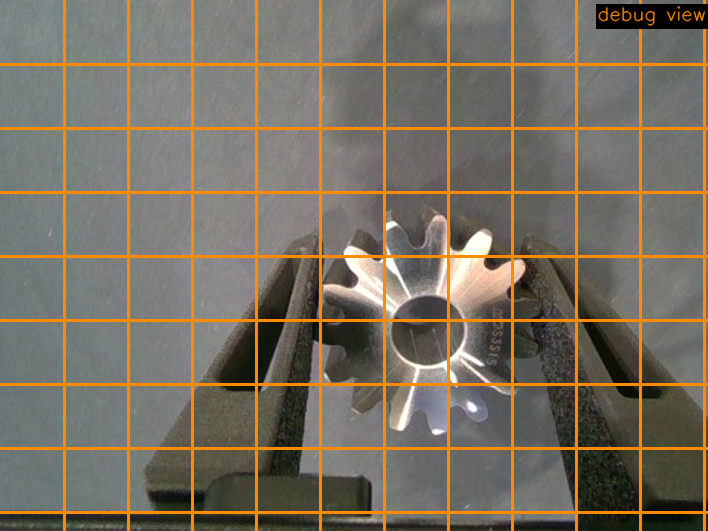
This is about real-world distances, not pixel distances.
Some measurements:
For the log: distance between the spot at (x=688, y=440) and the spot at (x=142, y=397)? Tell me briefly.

7.2 inches

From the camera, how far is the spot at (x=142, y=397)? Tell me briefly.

7.5 inches or so.

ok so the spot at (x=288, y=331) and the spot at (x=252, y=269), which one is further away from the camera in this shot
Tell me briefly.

The spot at (x=252, y=269) is further.

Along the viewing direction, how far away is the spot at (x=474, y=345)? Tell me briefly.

Estimated at 4.1 inches.

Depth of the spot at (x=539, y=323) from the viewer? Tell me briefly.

It's roughly 4.1 inches from the lens.

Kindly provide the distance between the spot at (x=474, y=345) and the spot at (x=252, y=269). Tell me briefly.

Around 3.4 inches.

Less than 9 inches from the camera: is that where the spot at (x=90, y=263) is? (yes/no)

Yes

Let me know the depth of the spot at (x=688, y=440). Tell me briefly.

Approximately 2.6 inches.

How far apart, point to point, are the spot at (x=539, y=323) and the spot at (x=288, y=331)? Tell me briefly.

roughly 2.2 inches

